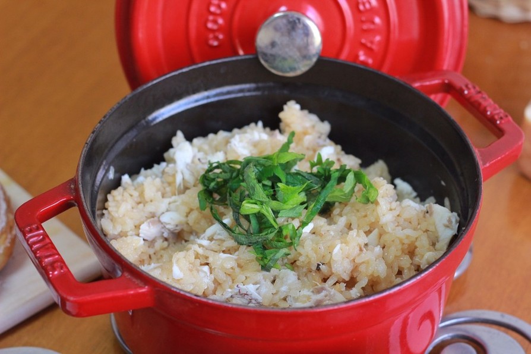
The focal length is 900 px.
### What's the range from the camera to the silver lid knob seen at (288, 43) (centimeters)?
~50.7 centimeters.

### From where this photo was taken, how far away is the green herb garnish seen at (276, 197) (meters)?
~0.464 meters.

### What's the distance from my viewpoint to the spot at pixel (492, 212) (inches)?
~21.8 inches.

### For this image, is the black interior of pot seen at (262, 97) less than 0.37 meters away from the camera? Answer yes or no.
No.

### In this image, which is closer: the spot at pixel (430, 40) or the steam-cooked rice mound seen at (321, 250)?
The steam-cooked rice mound seen at (321, 250).

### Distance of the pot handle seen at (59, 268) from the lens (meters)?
~0.395 meters.

